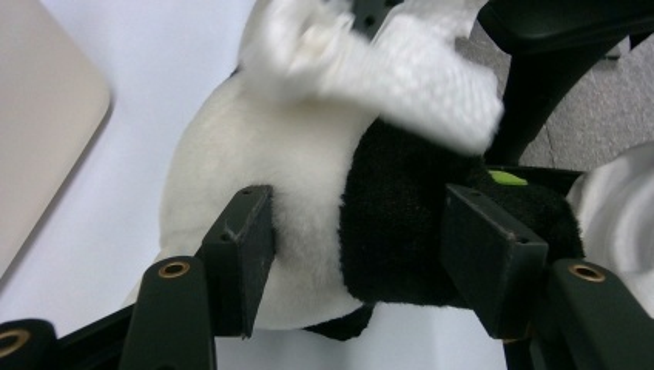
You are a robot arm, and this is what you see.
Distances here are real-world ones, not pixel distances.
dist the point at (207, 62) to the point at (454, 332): 0.279 metres
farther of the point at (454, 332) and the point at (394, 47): The point at (454, 332)
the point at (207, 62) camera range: 0.287 metres
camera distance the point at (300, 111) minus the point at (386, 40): 0.026 metres
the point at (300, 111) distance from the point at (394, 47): 0.040 metres
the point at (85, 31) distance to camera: 0.301 metres
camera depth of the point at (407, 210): 0.103 metres
